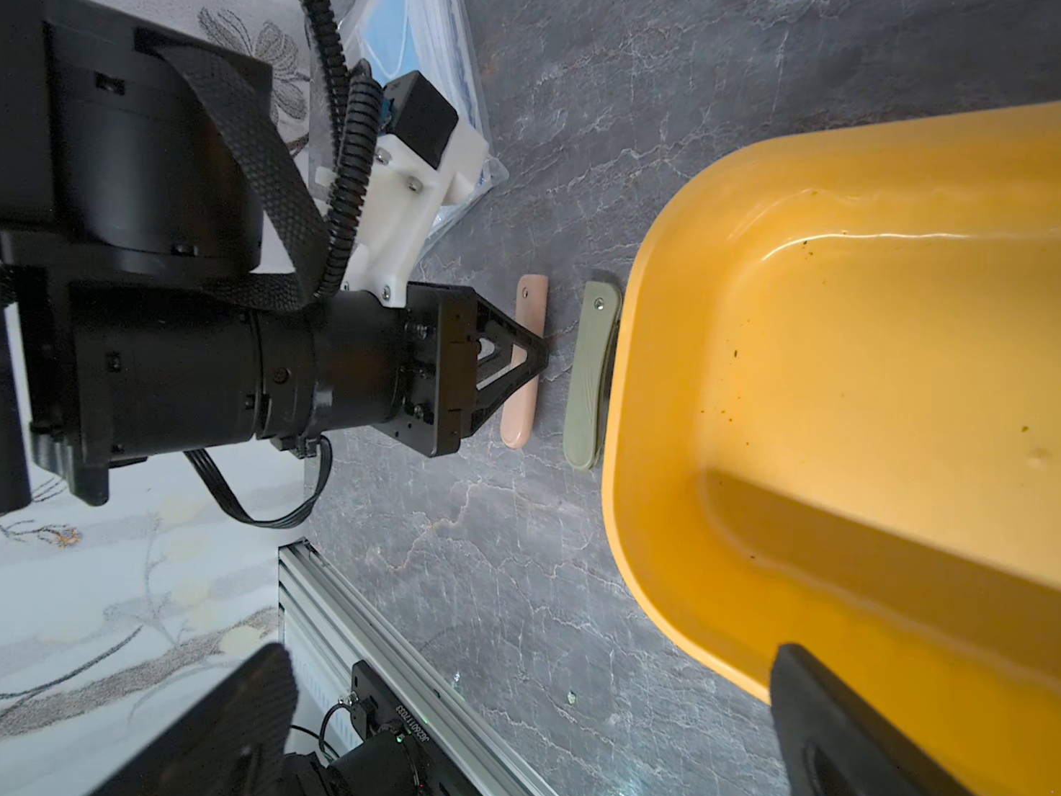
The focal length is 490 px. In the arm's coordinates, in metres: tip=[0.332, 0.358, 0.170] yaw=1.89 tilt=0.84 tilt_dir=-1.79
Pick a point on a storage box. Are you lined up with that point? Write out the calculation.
Storage box: pixel (621, 453)
Going straight down, the gripper lands at: (783, 505)
Gap right in the picture ≈ -0.043 m
Gap up in the picture ≈ 0.023 m
Picture right, in the arm's axes = (cos(yaw), sin(yaw)) = (cos(1.89), sin(1.89)) = (-0.314, 0.949)
Picture up, in the arm's axes = (-sin(yaw), cos(yaw)) = (-0.949, -0.314)
Move = gap right × picture right + gap up × picture up = -0.043 × (-0.314, 0.949) + 0.023 × (-0.949, -0.314) = (-0.008, -0.048) m
New position = tip + move = (0.332, 0.358) + (-0.008, -0.048) = (0.324, 0.310) m
Distance to move = √((-0.008)² + (-0.048)²) = 0.049 m
Lined up (within 0.02 m)? 0.049 ≥ 0.02, so no
